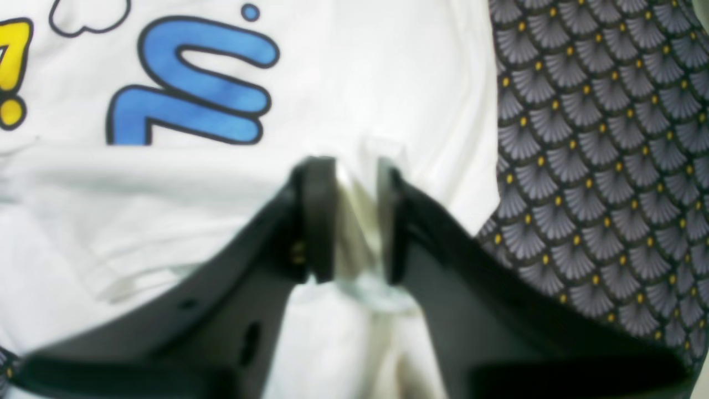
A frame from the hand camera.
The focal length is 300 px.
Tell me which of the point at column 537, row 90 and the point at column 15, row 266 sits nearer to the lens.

the point at column 15, row 266

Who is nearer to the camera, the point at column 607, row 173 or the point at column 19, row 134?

the point at column 19, row 134

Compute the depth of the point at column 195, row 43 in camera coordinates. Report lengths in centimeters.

approximately 16.5 cm

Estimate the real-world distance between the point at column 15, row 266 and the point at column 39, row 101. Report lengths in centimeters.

approximately 8.2 cm

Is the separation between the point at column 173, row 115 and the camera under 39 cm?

yes

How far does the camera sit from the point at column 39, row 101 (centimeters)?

approximately 15.1 cm

